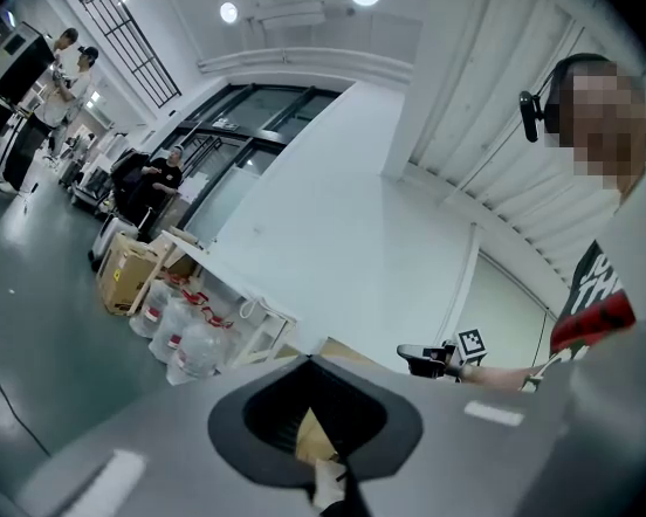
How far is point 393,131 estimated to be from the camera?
2229 millimetres

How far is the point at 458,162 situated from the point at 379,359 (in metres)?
2.07

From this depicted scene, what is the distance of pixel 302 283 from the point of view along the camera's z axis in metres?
1.55

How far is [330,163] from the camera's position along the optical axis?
2006 millimetres

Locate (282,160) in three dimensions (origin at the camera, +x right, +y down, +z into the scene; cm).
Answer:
(-48.5, -122.2, 202.9)

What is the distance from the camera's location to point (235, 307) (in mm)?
1241

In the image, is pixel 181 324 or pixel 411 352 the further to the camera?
pixel 181 324

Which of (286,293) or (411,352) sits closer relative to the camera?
(411,352)

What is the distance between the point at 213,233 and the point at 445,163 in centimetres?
295.2

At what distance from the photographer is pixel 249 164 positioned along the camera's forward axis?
2661mm

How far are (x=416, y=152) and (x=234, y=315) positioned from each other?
7.944ft

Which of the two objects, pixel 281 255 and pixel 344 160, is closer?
pixel 281 255

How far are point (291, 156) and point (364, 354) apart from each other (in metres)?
2.34

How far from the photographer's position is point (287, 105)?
2981 millimetres

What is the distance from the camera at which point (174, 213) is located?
2320mm

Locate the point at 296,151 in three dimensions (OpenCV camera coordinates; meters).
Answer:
(-0.321, -1.384, 2.090)

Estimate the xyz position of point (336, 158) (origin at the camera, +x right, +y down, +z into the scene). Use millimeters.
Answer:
(175, -1228, 2033)

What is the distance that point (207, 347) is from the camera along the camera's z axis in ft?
2.67

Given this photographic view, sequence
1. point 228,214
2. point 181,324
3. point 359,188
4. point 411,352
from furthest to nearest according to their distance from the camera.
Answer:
point 228,214
point 359,188
point 181,324
point 411,352

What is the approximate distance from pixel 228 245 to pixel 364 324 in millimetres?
1524

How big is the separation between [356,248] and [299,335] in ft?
3.07

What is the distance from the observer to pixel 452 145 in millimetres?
1371

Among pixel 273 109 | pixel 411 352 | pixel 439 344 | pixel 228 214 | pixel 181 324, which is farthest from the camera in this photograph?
pixel 273 109
